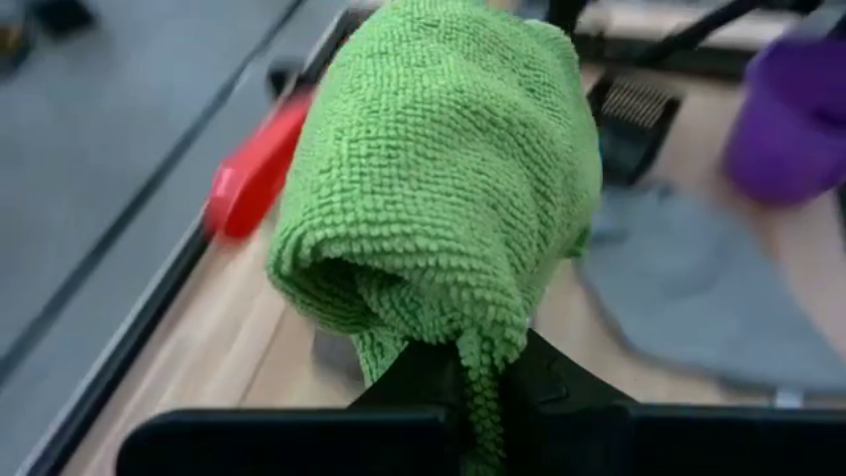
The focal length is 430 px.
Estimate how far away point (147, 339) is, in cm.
47.5
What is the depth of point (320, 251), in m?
0.080
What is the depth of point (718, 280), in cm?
44.7
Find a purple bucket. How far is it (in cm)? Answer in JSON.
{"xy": [785, 150], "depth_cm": 42.4}
